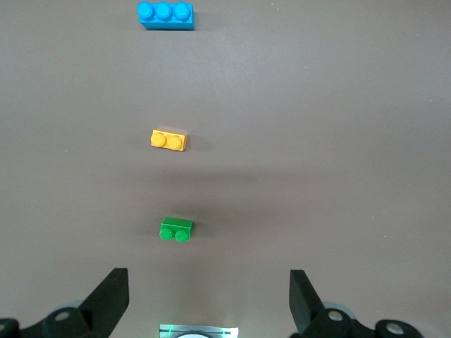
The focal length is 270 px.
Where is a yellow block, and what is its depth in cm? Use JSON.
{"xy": [163, 139], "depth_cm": 52.9}
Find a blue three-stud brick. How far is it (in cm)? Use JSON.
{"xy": [162, 15], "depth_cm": 47.1}
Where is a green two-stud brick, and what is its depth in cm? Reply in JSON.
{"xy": [174, 228], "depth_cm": 57.4}
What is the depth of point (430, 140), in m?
0.569
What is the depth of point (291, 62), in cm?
53.5
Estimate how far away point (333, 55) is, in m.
0.532
